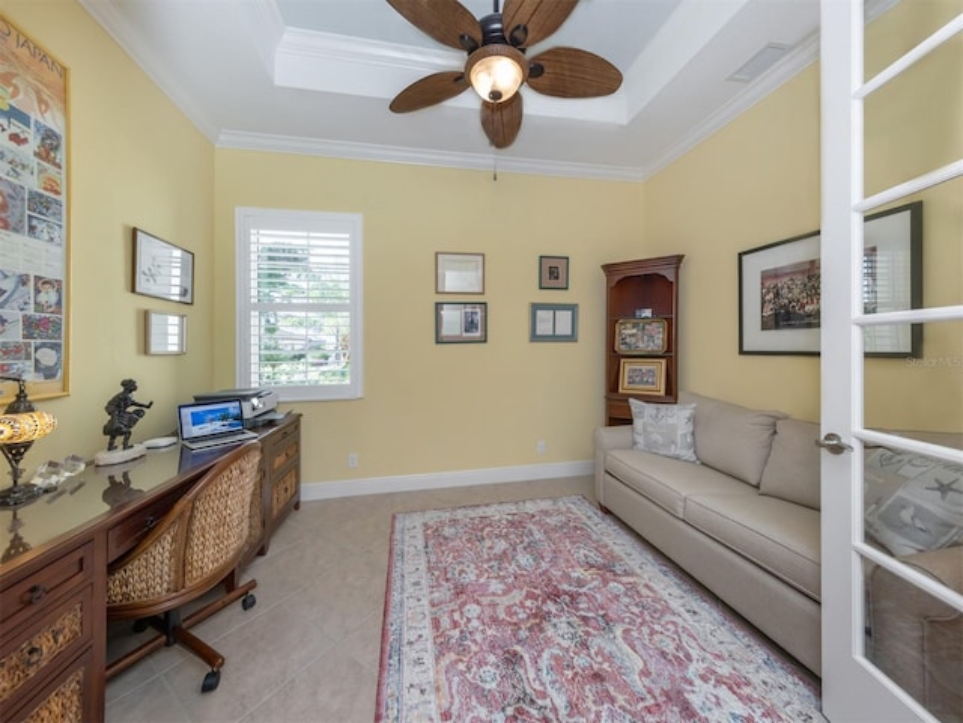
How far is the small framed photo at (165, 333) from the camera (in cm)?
223.6
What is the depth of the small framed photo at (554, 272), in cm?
343.6
